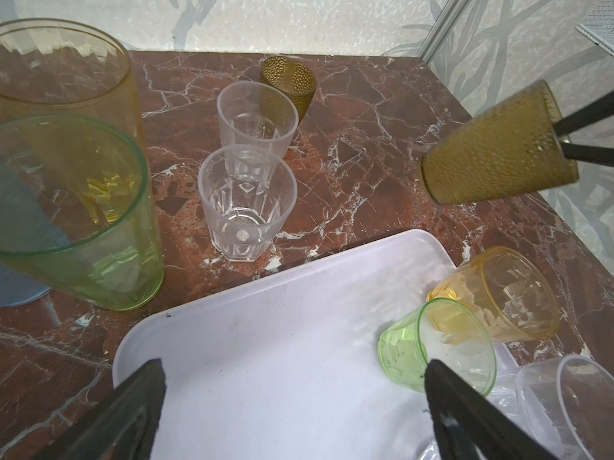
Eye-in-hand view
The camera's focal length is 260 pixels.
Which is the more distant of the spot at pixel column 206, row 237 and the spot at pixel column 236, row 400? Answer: the spot at pixel column 206, row 237
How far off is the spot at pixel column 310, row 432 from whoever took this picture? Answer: about 8.8 inches
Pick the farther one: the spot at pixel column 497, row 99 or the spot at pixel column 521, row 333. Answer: the spot at pixel column 497, row 99
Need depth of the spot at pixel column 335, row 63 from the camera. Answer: about 20.9 inches
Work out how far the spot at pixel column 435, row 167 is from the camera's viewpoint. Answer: about 9.8 inches
